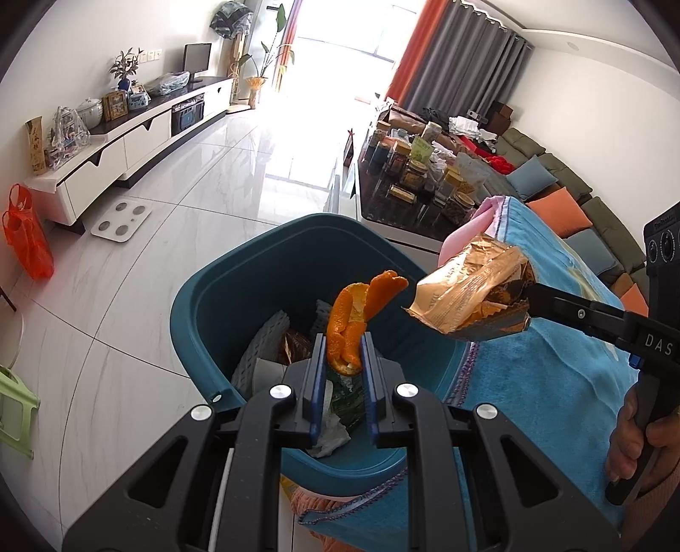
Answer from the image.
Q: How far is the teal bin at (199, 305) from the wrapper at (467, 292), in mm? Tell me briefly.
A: Estimated: 159 mm.
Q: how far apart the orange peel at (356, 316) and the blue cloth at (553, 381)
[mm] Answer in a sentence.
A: They're about 143 mm apart.
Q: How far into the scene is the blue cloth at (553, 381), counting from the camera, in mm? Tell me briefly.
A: Maybe 121 mm.
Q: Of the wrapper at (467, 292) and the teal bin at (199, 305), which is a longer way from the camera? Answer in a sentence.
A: I'd go with the teal bin.
